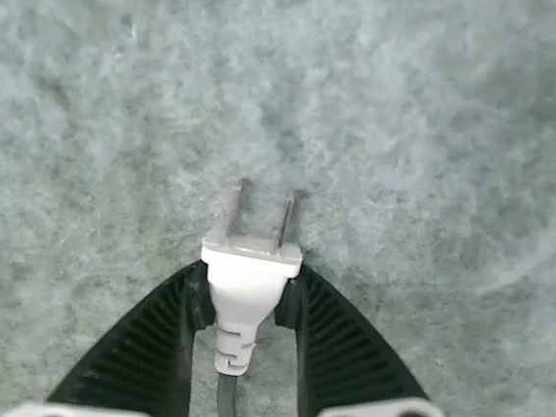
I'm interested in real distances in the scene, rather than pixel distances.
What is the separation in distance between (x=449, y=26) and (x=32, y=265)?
0.389 feet

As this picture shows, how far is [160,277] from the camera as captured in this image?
12.2 centimetres

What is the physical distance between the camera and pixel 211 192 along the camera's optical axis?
0.360ft

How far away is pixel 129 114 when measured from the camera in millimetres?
101

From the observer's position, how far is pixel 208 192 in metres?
0.110

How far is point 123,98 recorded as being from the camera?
3.91 inches

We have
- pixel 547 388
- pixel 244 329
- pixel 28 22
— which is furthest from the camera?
pixel 547 388

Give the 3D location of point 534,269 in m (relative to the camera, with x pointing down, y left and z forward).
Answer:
(0.016, -0.068, 0.117)

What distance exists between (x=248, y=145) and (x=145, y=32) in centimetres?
3.3

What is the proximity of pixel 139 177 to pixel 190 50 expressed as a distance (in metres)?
0.033

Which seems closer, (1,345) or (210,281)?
(210,281)

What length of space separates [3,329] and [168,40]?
0.329 feet

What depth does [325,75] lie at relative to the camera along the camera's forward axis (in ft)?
0.314

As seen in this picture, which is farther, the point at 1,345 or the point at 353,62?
the point at 1,345

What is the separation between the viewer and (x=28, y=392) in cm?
14.3

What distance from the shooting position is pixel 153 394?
0.083 metres

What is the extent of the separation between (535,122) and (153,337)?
9.7cm

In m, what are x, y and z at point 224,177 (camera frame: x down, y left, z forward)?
(-0.008, 0.013, 0.108)

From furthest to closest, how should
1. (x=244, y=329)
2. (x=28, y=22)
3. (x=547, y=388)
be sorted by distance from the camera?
(x=547, y=388), (x=244, y=329), (x=28, y=22)

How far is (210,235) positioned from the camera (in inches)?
4.44

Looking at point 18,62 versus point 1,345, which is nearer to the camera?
point 18,62

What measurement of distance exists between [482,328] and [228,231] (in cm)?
7.8

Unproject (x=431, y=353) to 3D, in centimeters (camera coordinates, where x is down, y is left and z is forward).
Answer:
(4.3, -4.6, 13.2)
